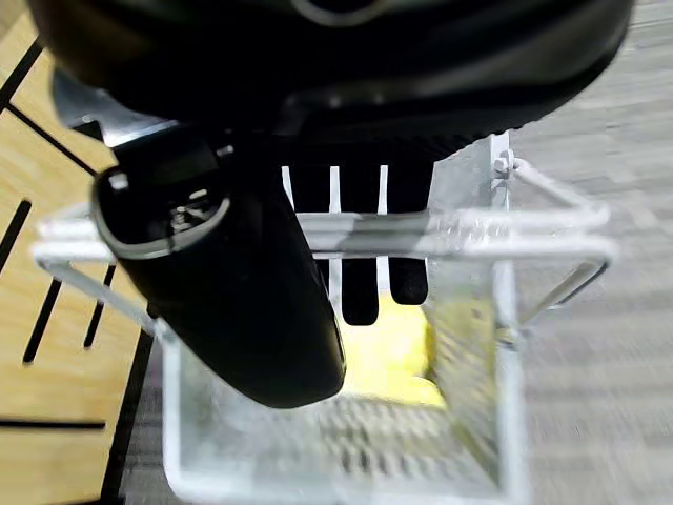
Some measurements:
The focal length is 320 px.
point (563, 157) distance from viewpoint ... 84 centimetres
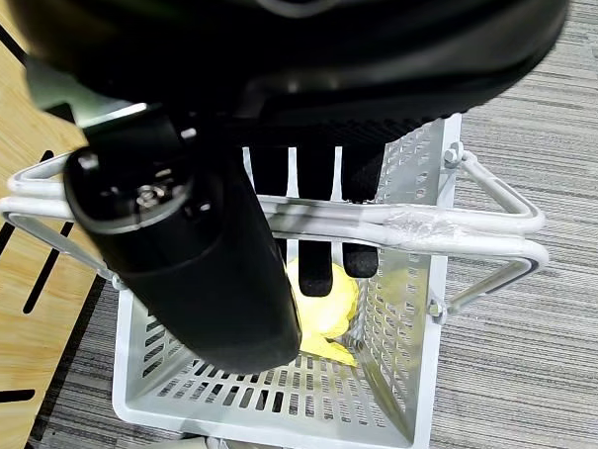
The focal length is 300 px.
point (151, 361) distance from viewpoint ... 29 centimetres
